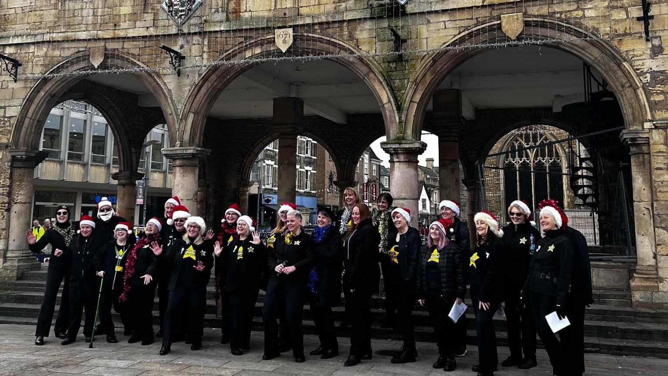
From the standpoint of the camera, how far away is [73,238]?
715 cm

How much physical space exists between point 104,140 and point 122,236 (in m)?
22.1

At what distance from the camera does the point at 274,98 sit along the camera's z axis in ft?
44.1

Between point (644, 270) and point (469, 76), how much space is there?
20.9ft

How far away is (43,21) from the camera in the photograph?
1064 centimetres

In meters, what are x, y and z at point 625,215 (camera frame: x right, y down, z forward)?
(4.96, 0.47, 8.53)

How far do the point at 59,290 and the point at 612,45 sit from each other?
10.5 m

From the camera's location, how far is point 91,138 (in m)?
25.7

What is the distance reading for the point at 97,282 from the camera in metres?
6.80

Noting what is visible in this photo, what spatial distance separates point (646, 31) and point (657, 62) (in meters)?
0.49

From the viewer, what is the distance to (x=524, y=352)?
5535 mm

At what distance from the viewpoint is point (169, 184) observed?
97.4ft

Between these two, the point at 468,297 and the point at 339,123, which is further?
the point at 339,123

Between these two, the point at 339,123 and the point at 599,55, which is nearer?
the point at 599,55

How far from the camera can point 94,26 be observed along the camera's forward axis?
34.0 ft

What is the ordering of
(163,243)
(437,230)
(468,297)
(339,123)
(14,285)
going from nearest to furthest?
(437,230) → (163,243) → (468,297) → (14,285) → (339,123)

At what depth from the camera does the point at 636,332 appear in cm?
661

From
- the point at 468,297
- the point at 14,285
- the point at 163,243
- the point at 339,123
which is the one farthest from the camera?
the point at 339,123

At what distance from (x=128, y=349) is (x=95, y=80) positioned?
368 inches

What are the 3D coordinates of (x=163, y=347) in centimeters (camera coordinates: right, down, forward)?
(-204, 191, 601)

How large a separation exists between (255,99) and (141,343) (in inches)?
364

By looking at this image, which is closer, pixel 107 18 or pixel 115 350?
pixel 115 350

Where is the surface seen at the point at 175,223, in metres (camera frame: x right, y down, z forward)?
(-2.09, 0.46, 6.64)
